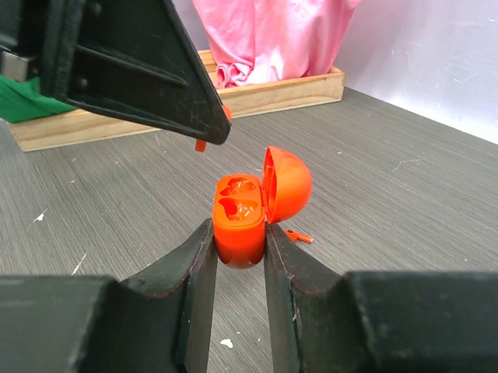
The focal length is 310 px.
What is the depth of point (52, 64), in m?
0.12
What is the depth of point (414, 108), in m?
0.58
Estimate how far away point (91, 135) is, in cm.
49.5
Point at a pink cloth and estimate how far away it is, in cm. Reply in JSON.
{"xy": [263, 40], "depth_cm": 62.3}
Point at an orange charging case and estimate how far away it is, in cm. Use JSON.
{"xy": [247, 201], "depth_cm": 12.4}
